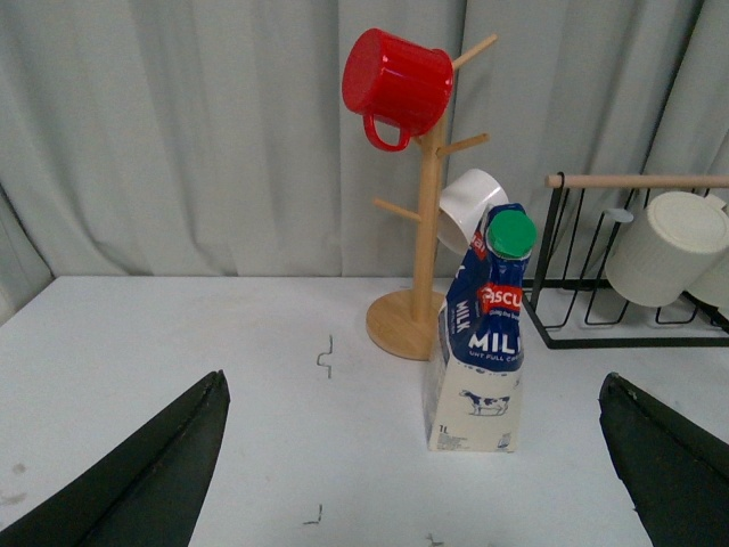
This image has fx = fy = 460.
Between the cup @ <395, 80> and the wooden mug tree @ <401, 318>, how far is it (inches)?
About 10.8 inches.

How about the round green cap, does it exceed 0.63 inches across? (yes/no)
yes

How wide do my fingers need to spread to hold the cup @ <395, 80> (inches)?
Probably around 3.5 inches.

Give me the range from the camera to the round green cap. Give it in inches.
Looks like 11.6 inches.

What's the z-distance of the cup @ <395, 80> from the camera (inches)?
13.8 inches or so.

